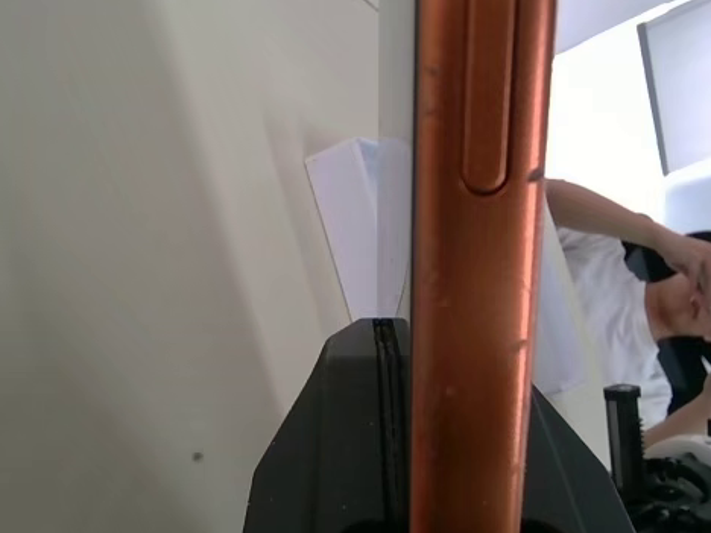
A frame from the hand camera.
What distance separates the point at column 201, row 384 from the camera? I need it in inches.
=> 5.4 inches
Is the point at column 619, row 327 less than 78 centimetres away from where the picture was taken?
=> no
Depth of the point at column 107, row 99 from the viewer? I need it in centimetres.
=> 14.1 centimetres
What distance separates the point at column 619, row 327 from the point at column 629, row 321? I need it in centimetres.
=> 3.0 centimetres
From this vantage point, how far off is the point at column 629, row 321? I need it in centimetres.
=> 113.1 centimetres
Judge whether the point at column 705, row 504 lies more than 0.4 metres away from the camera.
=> no
